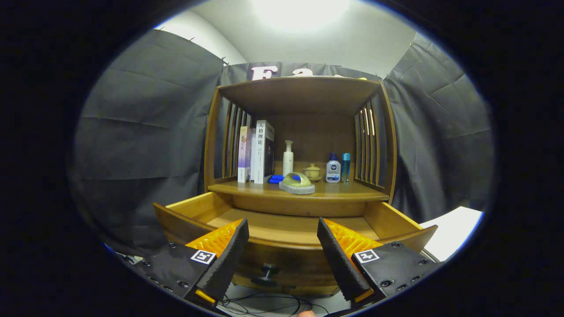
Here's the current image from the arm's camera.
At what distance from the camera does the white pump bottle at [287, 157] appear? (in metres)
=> The white pump bottle at [287, 157] sits about 0.599 metres away.
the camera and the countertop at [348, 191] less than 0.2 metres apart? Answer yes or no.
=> no
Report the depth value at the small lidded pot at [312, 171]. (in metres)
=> Approximately 0.584 metres.
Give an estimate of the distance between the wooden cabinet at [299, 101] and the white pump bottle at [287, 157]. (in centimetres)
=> ~27.3 centimetres
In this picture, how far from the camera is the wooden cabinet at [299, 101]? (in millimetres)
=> Close to 529 millimetres.
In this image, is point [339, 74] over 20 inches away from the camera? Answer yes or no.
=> yes
